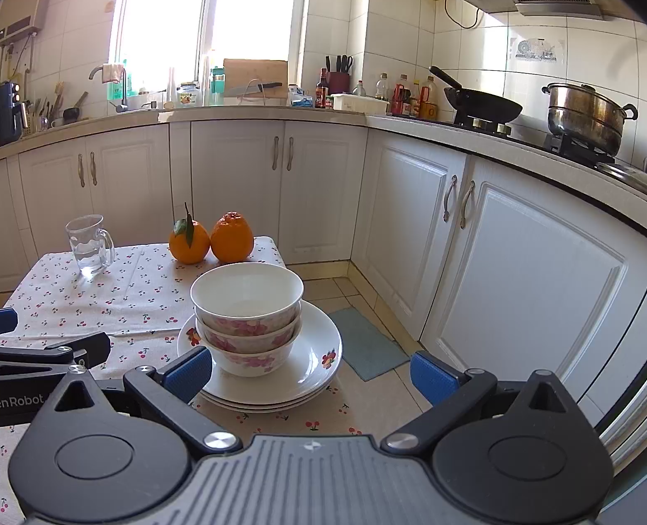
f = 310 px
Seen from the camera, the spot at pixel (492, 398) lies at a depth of 75 mm.
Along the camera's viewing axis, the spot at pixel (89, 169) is 956 mm out.
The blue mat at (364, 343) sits 1197 mm from the camera.
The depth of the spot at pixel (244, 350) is 262 mm.
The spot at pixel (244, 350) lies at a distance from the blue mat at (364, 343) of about 995 mm.
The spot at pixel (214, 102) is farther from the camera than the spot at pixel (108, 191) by 185 mm.
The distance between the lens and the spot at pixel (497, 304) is 724 mm.
